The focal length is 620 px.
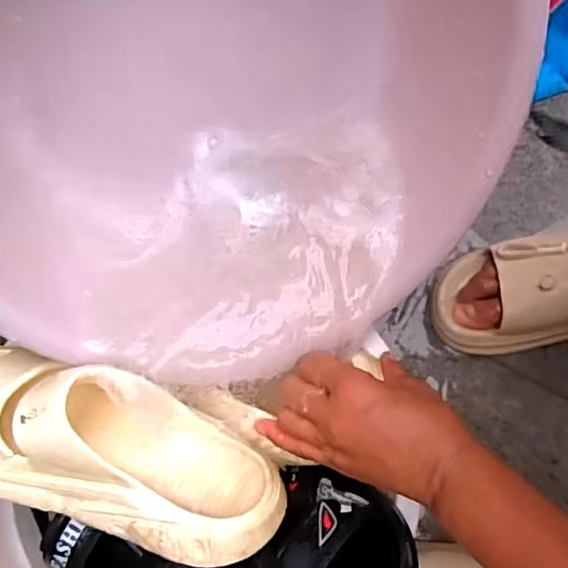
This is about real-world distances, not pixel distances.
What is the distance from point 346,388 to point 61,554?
0.23 metres

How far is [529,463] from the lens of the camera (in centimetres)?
57.1

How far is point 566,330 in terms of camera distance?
0.60 meters

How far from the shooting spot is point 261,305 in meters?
0.45

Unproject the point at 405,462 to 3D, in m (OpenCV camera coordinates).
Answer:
(0.079, 0.118, 0.389)

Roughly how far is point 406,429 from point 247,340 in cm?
13.3

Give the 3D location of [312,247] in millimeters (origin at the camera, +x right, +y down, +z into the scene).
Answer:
(21, -22, 460)

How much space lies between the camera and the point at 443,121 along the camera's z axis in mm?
497

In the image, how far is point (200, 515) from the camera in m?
0.38

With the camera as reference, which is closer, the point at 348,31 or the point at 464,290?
the point at 348,31

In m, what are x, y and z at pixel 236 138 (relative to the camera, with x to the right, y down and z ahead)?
(-0.036, -0.105, 0.498)

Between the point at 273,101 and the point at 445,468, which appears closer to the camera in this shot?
the point at 445,468

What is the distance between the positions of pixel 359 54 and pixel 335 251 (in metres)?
0.15

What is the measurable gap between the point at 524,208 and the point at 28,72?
50.4 cm

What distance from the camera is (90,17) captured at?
1.466 feet

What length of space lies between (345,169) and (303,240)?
6.4 centimetres

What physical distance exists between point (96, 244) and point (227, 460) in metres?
0.19

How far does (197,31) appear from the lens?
47.3 cm

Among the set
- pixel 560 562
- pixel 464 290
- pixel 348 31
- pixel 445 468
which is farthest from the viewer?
pixel 464 290

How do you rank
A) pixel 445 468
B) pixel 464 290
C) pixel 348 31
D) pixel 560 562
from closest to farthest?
1. pixel 560 562
2. pixel 445 468
3. pixel 348 31
4. pixel 464 290

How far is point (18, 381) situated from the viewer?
409mm

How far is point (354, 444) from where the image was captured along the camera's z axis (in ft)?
1.33
